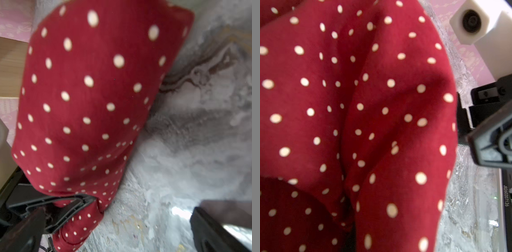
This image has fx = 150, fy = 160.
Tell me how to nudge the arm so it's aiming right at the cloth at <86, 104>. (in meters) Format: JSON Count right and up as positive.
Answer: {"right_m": -0.013, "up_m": 0.069}
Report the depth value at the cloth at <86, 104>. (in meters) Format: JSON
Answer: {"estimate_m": 0.063}
